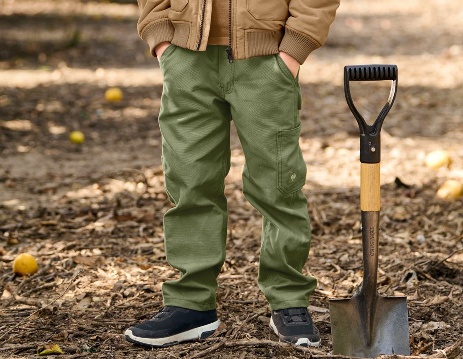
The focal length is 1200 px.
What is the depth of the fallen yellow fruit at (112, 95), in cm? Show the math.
Endpoints: (104, 94), (122, 94)
Physical size ≈ 22.5 cm
Apparent size = 122 - 104 = 18 px
Depth = focal length * physical size / apparent size = 1200 * 22.5 / 18 = 1500.0 cm
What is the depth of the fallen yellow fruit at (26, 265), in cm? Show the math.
Endpoints: (12, 264), (37, 264)
Physical size ≈ 13.7 cm
Apparent size = 37 - 12 = 25 px
Depth = focal length * physical size / apparent size = 1200 * 13.7 / 25 = 657.6 cm
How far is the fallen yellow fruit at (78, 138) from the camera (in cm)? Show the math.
Endpoints: (69, 137), (84, 137)
Physical size ≈ 15.3 cm
Apparent size = 84 - 69 = 15 px
Depth = focal length * physical size / apparent size = 1200 * 15.3 / 15 = 1224.0 cm
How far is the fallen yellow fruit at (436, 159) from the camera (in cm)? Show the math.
Endpoints: (424, 160), (452, 160)
Physical size ≈ 22.0 cm
Apparent size = 452 - 424 = 28 px
Depth = focal length * physical size / apparent size = 1200 * 22.0 / 28 = 942.9 cm
